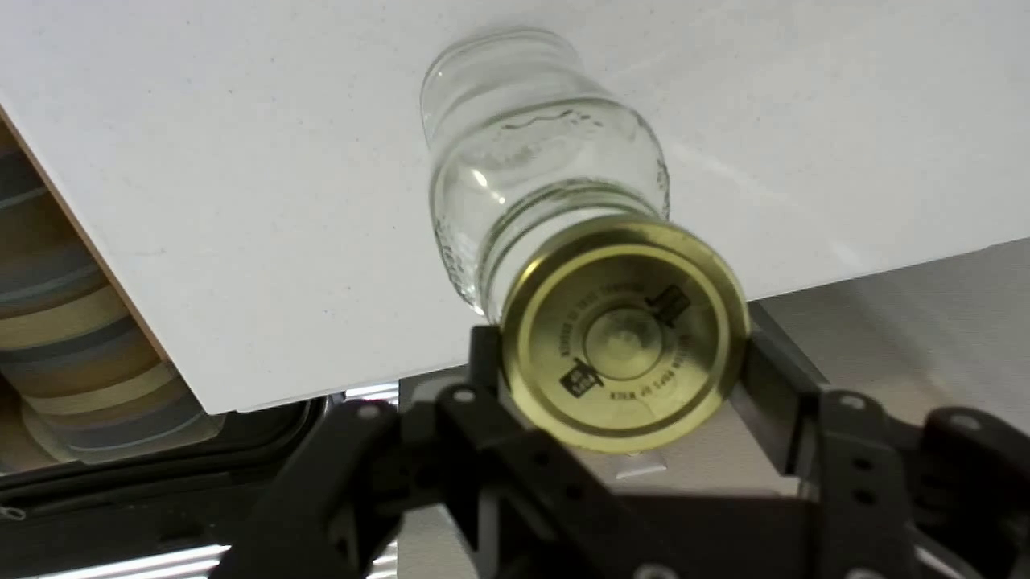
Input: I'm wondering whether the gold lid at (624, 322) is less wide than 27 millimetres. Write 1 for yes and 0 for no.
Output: 0
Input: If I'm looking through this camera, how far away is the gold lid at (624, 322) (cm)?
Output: ~15.5 centimetres.
